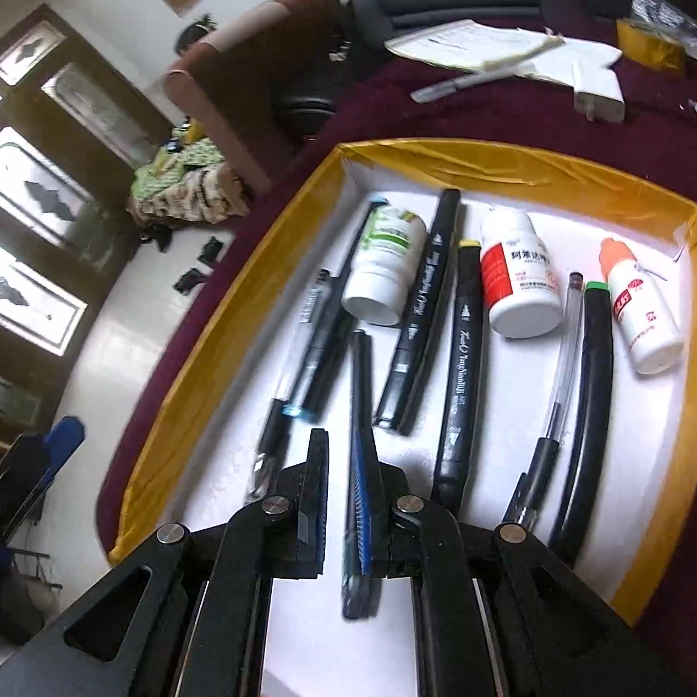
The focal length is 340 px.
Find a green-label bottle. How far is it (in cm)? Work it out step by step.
Position in the image: (384, 267)
Opposite edges: (353, 254), (415, 275)
Size in the image = √((415 - 353)² + (275 - 254)²) = 65 px
Actual size ≈ 3.1 cm
Depth = focal length · actual size / size in the image = 340 · 3.1 / 65 = 16.2 cm
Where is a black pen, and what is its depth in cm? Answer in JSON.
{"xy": [360, 378], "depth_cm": 16.0}
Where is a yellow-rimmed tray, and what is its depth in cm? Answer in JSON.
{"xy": [498, 163], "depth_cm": 14.1}
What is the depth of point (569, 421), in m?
0.111
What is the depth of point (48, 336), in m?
1.955
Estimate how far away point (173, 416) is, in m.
0.172
